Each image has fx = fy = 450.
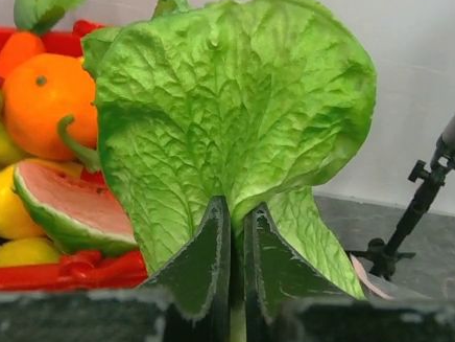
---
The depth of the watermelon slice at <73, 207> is 282 mm.
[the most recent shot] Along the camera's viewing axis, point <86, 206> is 288 mm out.
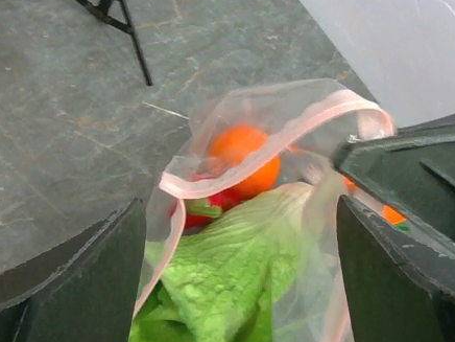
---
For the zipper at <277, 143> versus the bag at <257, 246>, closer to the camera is the zipper.
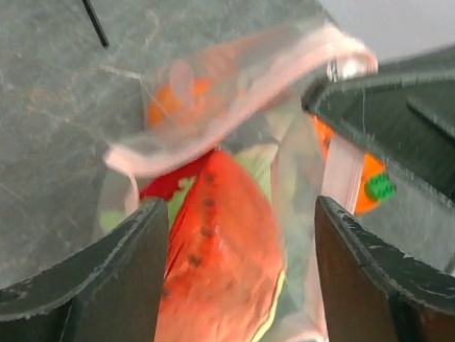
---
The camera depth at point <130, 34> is 504 mm.
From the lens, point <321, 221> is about 134 mm away.
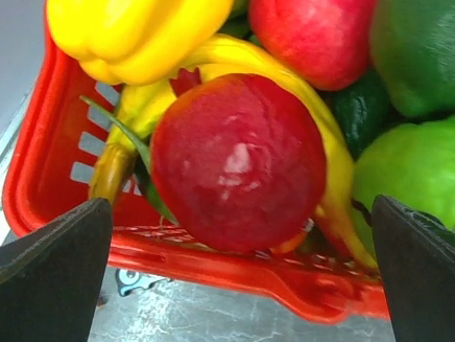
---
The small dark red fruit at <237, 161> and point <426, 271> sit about 78 mm from each other.
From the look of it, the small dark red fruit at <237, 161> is 163 mm from the camera.
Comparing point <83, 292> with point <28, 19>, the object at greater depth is point <28, 19>.
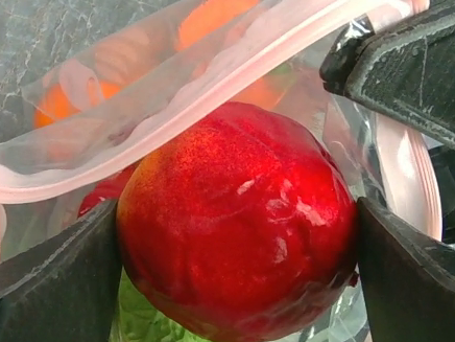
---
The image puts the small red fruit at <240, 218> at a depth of 115 mm.
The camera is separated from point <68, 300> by 98 mm.
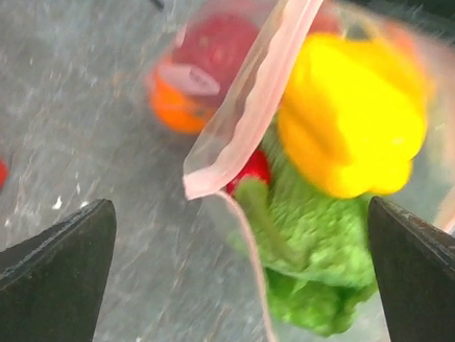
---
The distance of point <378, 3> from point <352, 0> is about 8 mm.
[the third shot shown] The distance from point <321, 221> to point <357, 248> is 36 mm.
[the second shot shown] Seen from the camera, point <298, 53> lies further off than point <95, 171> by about 256 mm.
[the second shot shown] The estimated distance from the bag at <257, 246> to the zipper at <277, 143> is 94 mm.
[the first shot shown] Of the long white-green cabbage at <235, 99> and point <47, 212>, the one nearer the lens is the long white-green cabbage at <235, 99>.
